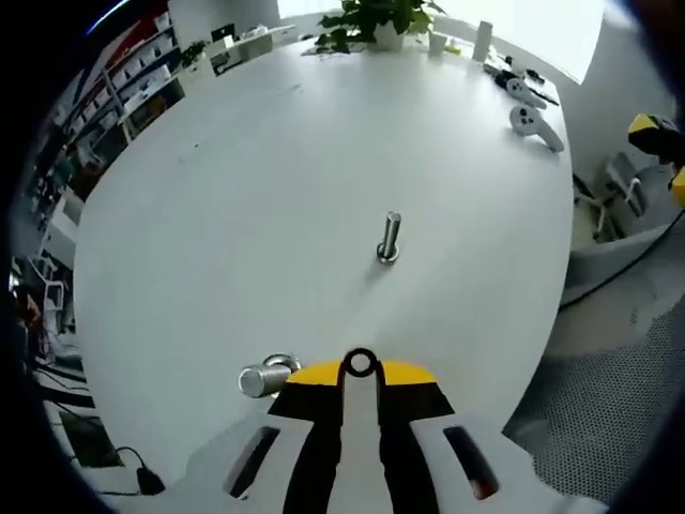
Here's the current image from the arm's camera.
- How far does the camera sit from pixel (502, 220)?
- 21.8 cm
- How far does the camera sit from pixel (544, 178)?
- 25.1 cm
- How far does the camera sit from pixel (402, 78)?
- 38.2 cm
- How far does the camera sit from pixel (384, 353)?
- 16.9 cm
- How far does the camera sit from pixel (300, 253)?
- 20.7 cm
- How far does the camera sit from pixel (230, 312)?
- 18.5 cm
